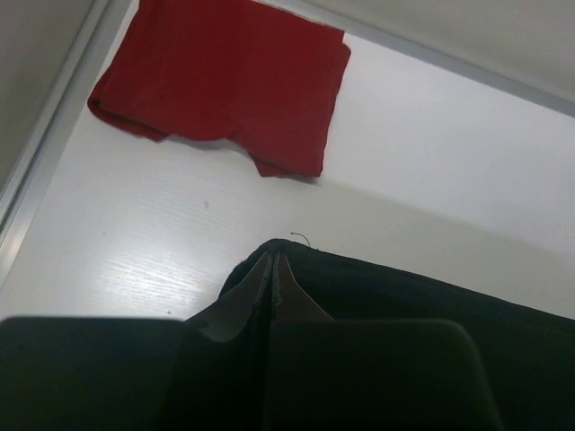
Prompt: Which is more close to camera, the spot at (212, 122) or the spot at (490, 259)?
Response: the spot at (212, 122)

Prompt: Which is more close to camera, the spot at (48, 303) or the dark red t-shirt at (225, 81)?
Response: the spot at (48, 303)

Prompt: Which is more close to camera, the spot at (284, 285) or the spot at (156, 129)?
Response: the spot at (284, 285)

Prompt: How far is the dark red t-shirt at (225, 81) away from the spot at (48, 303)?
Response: about 11.1 inches

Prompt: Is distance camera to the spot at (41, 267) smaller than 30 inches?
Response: yes

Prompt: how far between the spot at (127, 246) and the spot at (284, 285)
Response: about 11.5 inches

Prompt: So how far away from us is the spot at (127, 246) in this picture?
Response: about 13.8 inches

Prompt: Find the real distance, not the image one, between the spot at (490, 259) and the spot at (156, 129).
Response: about 16.4 inches

